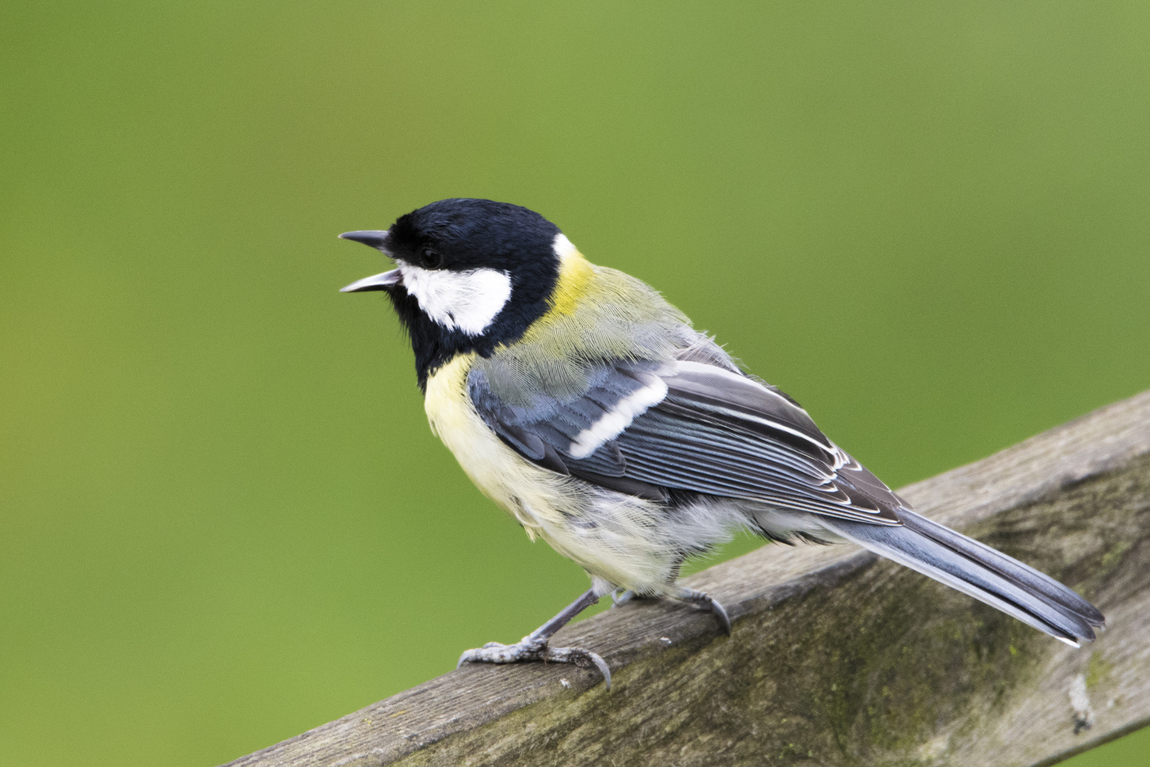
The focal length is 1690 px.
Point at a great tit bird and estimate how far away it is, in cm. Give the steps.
Pixel: (638, 429)
Opposite edges: (345, 234), (1075, 642)
Apparent size = √((1075 − 345)² + (642 − 234)²) = 836 px
Physical size ≈ 13.2 cm
Distance = focal length × physical size / apparent size = 1690 × 13.2 / 836 = 26.7 cm
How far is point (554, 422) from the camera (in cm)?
26.8
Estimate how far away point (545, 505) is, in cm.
26.2
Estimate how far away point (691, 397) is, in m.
0.268
